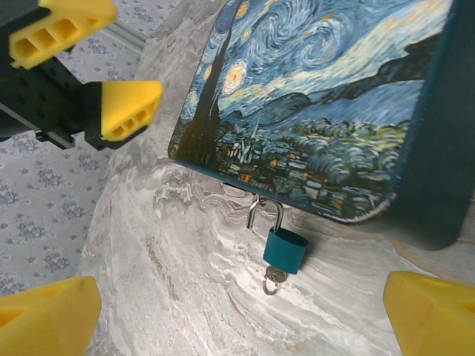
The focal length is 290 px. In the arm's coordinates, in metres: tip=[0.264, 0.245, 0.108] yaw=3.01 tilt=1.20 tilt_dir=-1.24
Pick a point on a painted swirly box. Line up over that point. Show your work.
Painted swirly box: pixel (318, 90)
Going straight down, the gripper lands at: (381, 307)
Error right in the picture: about 0.034 m, ignoring height (the point only appears left of the landing spot because of the viewpoint)
Error up in the picture: about 0.073 m
Picture right, in the arm's axes = (cos(yaw), sin(yaw)) = (cos(3.01), sin(3.01)) = (-0.991, 0.131)
Picture up, in the arm's axes = (-sin(yaw), cos(yaw)) = (-0.131, -0.991)
Move = error right * picture right + error up * picture up = 0.034 * (-0.991, 0.131) + 0.073 * (-0.131, -0.991) = (-0.043, -0.068) m
Target = tip + move = (0.264, 0.245) + (-0.043, -0.068) = (0.221, 0.177) m
Length of the move = sqrt((-0.043)^2 + (-0.068)^2) = 0.080 m
Lined up before the move (within 0.02 m)? 0.080 >= 0.02, so no
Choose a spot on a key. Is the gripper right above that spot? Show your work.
Key: pixel (273, 279)
Going straight down, the gripper lands at: (381, 307)
Error right in the picture: about -0.069 m
Error up in the picture: about 0.025 m
Picture right, in the arm's axes = (cos(yaw), sin(yaw)) = (cos(3.01), sin(3.01)) = (-0.991, 0.131)
Picture up, in the arm's axes = (-sin(yaw), cos(yaw)) = (-0.131, -0.991)
Move = error right * picture right + error up * picture up = -0.069 * (-0.991, 0.131) + 0.025 * (-0.131, -0.991) = (0.065, -0.034) m
Target = tip + move = (0.264, 0.245) + (0.065, -0.034) = (0.329, 0.211) m
Length of the move = sqrt(0.065^2 + (-0.034)^2) = 0.073 m
Lined up (within 0.02 m)? 0.073 >= 0.02, so no
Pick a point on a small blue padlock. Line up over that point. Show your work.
Small blue padlock: pixel (286, 249)
Going straight down, the gripper lands at: (381, 307)
Error right in the picture: about -0.037 m
Error up in the picture: about 0.034 m
Picture right, in the arm's axes = (cos(yaw), sin(yaw)) = (cos(3.01), sin(3.01)) = (-0.991, 0.131)
Picture up, in the arm's axes = (-sin(yaw), cos(yaw)) = (-0.131, -0.991)
Move = error right * picture right + error up * picture up = -0.037 * (-0.991, 0.131) + 0.034 * (-0.131, -0.991) = (0.032, -0.039) m
Target = tip + move = (0.264, 0.245) + (0.032, -0.039) = (0.296, 0.206) m
Length of the move = sqrt(0.032^2 + (-0.039)^2) = 0.050 m
Lined up before the move (within 0.02 m)? 0.050 >= 0.02, so no
